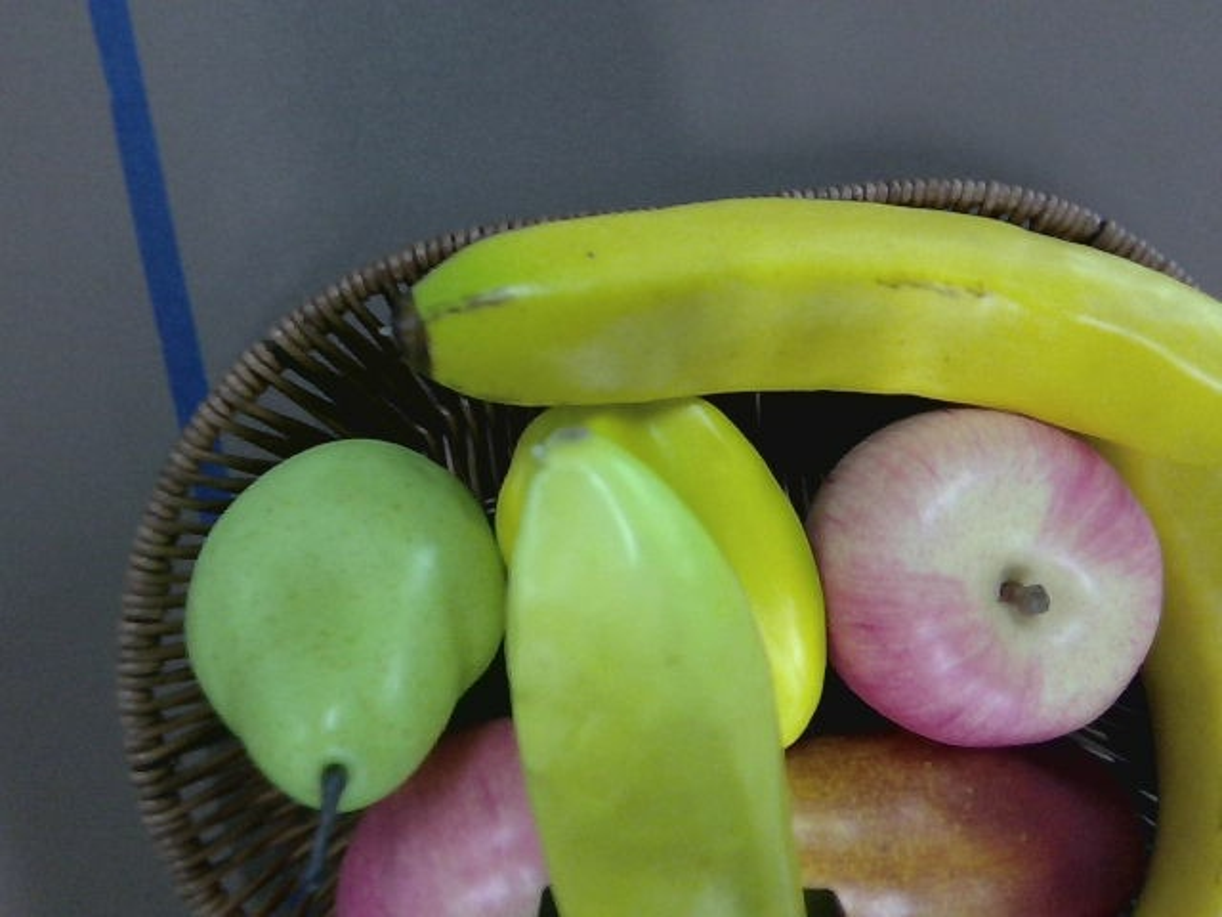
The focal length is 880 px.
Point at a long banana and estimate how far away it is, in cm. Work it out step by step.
Location: (634, 654)
Opposite edges: (513, 701), (765, 658)
Size in the image = √((765 - 513)² + (701 - 658)²) = 256 px
Physical size ≈ 4.1 cm
Depth = focal length × physical size / size in the image = 880 × 4.1 / 256 = 14.1 cm
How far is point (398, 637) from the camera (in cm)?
18.1
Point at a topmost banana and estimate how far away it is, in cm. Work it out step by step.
Location: (753, 295)
Opposite edges: (809, 388), (826, 202)
Size in the image = √((826 - 809)² + (388 - 202)²) = 187 px
Physical size ≈ 4.0 cm
Depth = focal length × physical size / size in the image = 880 × 4.0 / 187 = 18.8 cm
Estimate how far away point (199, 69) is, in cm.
24.0
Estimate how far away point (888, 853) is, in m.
0.20
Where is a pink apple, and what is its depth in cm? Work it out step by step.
Location: (990, 562)
Opposite edges: (962, 410), (1017, 741)
Size in the image = √((1017 - 962)² + (741 - 410)²) = 336 px
Physical size ≈ 7.7 cm
Depth = focal length × physical size / size in the image = 880 × 7.7 / 336 = 20.2 cm
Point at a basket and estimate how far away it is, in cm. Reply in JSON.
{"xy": [325, 377], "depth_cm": 22.0}
